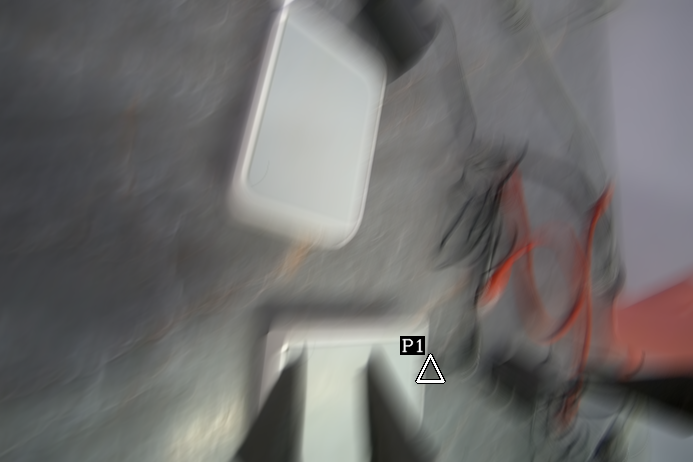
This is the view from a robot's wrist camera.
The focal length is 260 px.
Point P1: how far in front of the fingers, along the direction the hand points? 7.6 centimeters.
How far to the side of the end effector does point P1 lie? 8.3 centimeters right.
